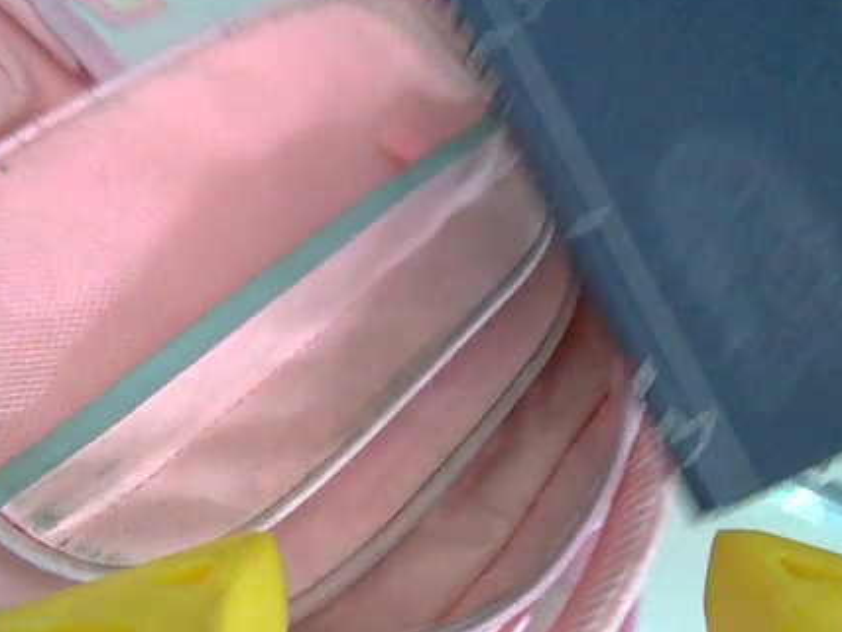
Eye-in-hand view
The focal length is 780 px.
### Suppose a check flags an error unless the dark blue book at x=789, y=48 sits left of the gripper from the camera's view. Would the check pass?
no

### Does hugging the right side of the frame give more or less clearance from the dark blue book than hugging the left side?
less

